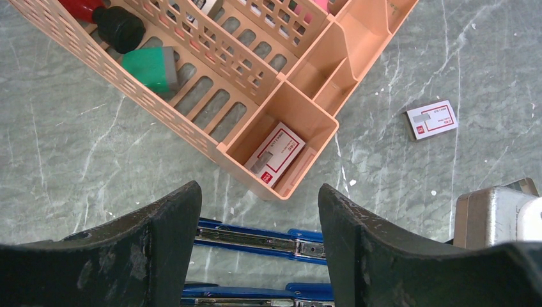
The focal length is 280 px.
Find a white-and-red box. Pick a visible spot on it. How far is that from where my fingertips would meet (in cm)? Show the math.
Where the fingertips would meet: pixel (259, 187), depth ≈ 14.9 cm
White-and-red box: pixel (277, 151), depth ≈ 29.9 cm
Forward = object depth − fingertip depth = 29.9 − 14.9 = 15.0 cm
Right of the fingertips ≈ 1.4 cm
Down from the fingertips ≈ -2.1 cm
Distance = √(forward² + right² + down²) = √(15.0² + 1.4² + (-2.1)²) = 15.2 cm
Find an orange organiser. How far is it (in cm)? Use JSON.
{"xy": [330, 48], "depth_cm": 28.4}
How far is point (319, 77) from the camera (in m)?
0.326
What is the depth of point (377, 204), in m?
0.329
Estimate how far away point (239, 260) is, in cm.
28.9
